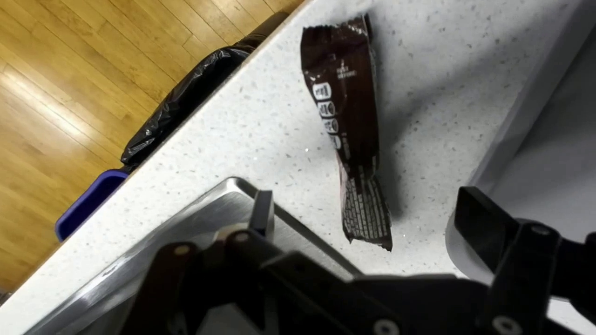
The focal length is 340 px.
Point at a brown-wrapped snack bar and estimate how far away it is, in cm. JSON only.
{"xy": [338, 70], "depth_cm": 14.6}
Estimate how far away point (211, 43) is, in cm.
104.5
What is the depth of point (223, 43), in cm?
104.2
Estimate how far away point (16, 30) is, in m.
1.08
